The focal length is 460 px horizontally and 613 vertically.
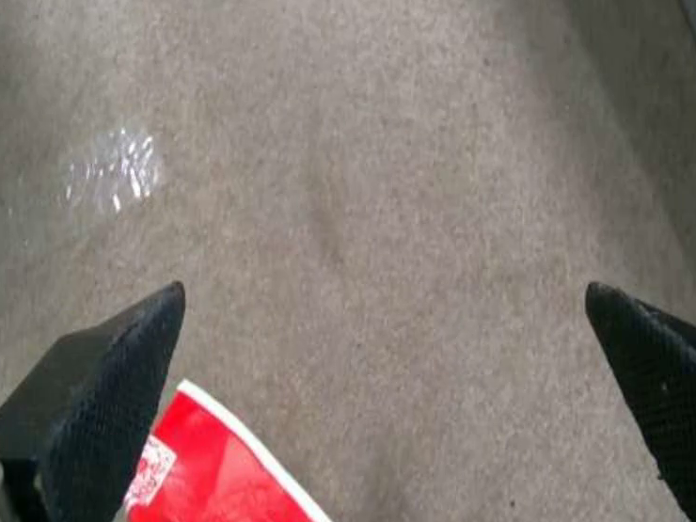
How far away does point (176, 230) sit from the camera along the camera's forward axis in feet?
0.962

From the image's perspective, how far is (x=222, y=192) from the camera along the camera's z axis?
0.987 feet

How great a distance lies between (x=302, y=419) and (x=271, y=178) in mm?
119

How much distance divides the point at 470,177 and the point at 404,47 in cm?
8.5

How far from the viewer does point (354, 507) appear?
10.40 inches

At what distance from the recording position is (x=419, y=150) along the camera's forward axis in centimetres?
31.6

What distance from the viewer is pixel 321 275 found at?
29.2 centimetres

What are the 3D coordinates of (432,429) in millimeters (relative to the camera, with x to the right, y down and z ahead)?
(51, 77, 278)

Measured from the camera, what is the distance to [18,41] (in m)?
0.314

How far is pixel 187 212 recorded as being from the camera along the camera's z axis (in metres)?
0.297

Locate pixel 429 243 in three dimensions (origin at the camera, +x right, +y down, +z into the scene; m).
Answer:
(0.053, -0.008, 0.301)

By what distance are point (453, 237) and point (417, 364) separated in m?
0.068

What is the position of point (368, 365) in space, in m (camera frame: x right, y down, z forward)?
(0.013, 0.049, 0.283)

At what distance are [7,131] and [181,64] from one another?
0.381 ft

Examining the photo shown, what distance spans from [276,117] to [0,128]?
0.590 ft

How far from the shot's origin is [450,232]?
30.4 centimetres

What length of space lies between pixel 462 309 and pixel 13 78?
31.8 cm

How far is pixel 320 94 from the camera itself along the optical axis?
0.319 meters
